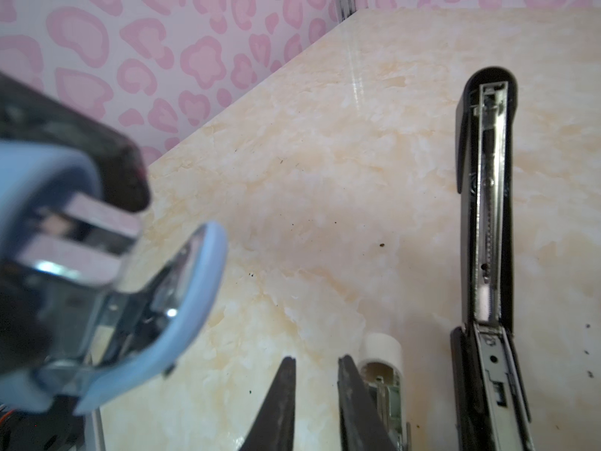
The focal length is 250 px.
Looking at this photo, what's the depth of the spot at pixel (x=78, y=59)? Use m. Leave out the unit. 0.420
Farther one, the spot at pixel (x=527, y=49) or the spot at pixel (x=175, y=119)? spot at pixel (x=175, y=119)
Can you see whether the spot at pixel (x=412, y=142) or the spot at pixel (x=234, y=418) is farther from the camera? spot at pixel (x=412, y=142)
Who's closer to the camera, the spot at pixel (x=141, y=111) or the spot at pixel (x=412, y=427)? spot at pixel (x=412, y=427)
